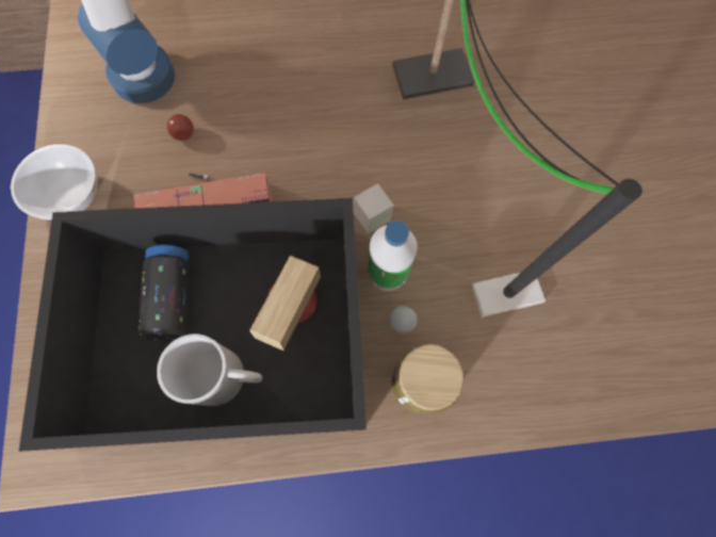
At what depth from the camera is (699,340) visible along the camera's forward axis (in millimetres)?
733

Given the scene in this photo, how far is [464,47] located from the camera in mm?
892

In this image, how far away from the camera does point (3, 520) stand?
140.1cm

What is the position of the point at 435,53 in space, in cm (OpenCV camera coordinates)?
(12.8, -35.6, 81.4)

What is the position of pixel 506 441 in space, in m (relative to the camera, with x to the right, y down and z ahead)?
(0.208, 0.243, 0.687)

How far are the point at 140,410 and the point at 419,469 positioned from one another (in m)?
0.987

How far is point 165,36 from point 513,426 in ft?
2.891

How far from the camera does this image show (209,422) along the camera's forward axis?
27.08 inches

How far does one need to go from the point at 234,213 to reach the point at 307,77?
0.345m

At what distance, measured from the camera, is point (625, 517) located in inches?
55.90

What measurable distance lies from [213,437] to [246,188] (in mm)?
373

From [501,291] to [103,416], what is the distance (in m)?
0.599

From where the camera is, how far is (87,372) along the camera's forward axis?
2.288 feet

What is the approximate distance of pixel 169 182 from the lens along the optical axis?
0.803 m

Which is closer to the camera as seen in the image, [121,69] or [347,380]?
[347,380]

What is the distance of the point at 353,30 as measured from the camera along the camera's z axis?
901 millimetres

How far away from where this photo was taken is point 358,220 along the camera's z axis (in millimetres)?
786

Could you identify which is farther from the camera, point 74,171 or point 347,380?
point 74,171

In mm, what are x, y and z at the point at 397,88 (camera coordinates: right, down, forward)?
(70, -316, 864)

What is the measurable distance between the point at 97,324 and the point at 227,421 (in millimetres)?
245
